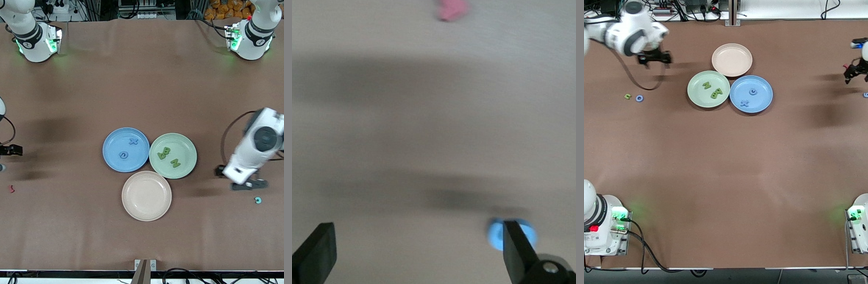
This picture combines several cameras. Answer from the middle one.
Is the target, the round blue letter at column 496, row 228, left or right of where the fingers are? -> Right.
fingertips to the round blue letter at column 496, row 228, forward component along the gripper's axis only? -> Approximately 1.7 inches.
